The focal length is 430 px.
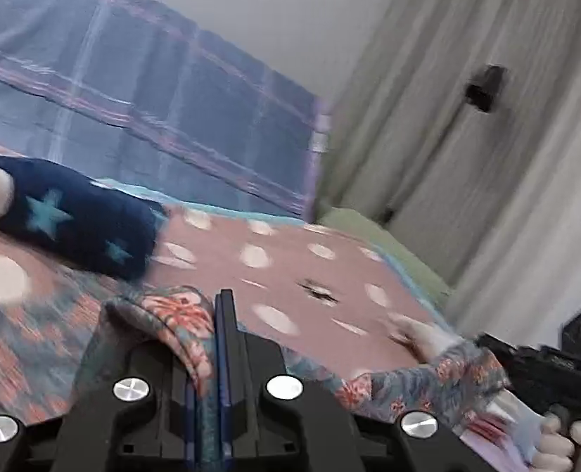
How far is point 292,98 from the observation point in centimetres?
153.5

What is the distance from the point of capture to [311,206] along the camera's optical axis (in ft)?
5.33

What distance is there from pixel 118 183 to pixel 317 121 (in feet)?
2.95

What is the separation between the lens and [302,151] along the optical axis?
1571mm

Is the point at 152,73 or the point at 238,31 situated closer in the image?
the point at 152,73

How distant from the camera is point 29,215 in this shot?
431 millimetres

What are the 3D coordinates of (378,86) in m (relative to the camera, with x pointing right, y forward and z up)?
(0.408, 1.826, 0.651)

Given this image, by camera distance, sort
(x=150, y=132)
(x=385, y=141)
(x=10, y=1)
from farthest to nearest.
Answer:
(x=385, y=141) > (x=150, y=132) > (x=10, y=1)

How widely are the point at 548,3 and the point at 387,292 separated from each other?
1308 mm

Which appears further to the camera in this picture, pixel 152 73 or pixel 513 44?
pixel 513 44

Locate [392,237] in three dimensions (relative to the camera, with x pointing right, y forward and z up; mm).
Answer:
(368, 1536, -9)

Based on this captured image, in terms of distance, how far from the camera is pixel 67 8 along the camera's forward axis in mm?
904

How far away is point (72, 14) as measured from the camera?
2.997 ft

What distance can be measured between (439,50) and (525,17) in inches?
16.39

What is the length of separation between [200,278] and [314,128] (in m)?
1.10

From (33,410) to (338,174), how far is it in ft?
5.68

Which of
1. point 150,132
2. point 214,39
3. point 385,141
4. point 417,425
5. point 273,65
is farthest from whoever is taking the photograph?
point 385,141

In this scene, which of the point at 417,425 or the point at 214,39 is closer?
the point at 417,425

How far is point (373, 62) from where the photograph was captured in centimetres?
185.6

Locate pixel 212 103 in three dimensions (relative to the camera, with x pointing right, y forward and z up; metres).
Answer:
(-0.234, 1.268, 0.405)

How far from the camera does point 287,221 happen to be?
53.52 inches

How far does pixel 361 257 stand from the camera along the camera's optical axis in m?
1.22

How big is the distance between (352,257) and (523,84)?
0.96 meters
